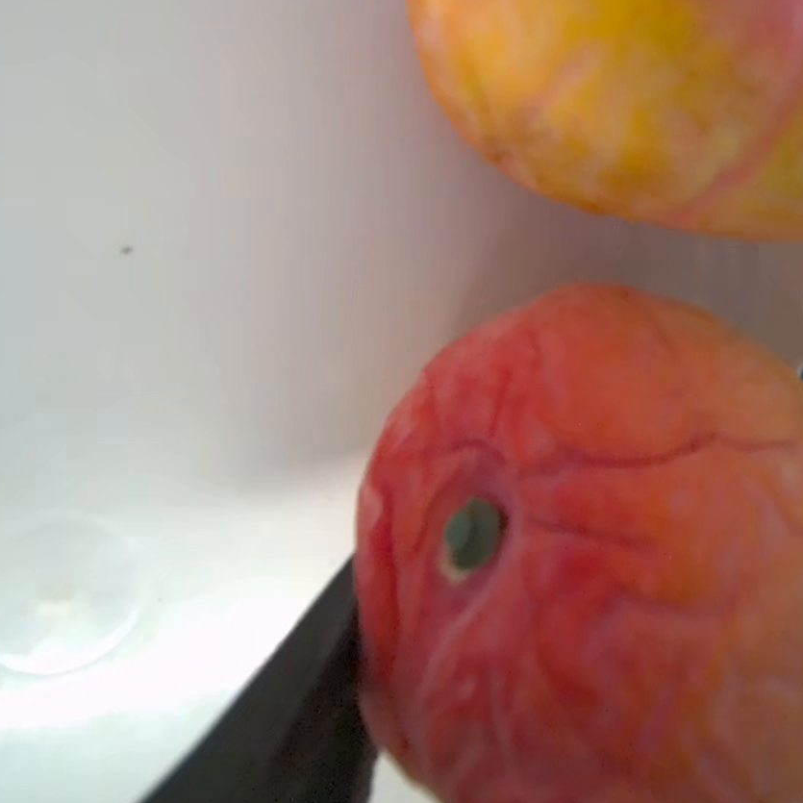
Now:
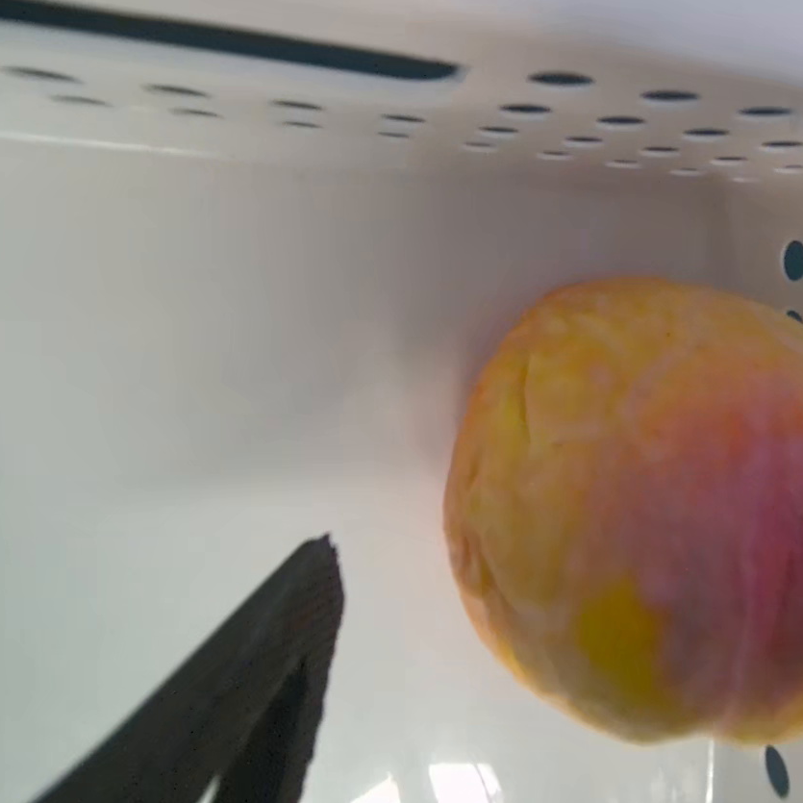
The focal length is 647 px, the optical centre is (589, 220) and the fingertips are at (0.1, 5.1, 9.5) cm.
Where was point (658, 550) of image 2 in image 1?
out of view
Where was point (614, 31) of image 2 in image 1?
out of view
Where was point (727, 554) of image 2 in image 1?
out of view
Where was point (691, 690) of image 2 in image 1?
[728, 13]
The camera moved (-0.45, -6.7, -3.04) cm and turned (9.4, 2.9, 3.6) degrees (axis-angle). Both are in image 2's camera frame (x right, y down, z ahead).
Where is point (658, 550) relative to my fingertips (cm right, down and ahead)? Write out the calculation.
Same point in image 1: out of view, so can't triangulate
Depth by eye: about 9.0 cm
Right of the camera: about 1.0 cm
Down from the camera: about 4.3 cm
Offset = (right, down, depth) - fingertips = (1.0, 4.3, 9.0) - (0.1, 5.1, 9.5) = (0.9, -0.8, -0.5) cm
If I closed now, would that point be between the fingertips? yes
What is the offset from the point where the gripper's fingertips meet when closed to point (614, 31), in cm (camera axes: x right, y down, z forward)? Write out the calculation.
Same point in image 1: out of view, so can't triangulate
Depth by eye: about 7.6 cm
Right of the camera = (x - centre x) * depth / focal length = (614 - 589) * 7.6 / 647 = 0.3 cm
Down from the camera = (y - centre y) * depth / focal length = (31 - 220) * 7.6 / 647 = -2.2 cm
Offset = (right, down, depth) - fingertips = (0.3, -2.2, 7.6) - (0.1, 5.1, 9.5) = (0.2, -7.3, -1.9) cm
If I closed now, would that point be between the fingertips? no
